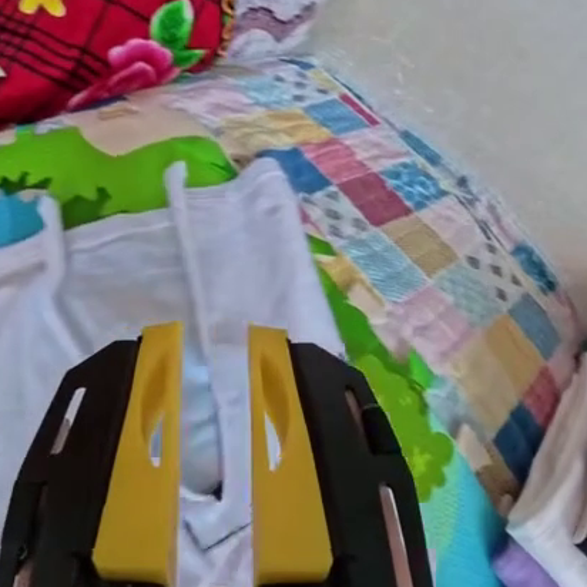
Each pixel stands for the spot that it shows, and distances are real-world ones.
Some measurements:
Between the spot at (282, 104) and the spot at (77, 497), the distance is 18.3 inches.
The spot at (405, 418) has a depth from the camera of 10.1 inches.
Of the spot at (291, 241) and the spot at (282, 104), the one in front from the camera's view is the spot at (291, 241).
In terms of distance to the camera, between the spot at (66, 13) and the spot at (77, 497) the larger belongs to the spot at (66, 13).
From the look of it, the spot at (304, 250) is 11.3 inches from the camera.
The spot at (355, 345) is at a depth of 10.8 inches.
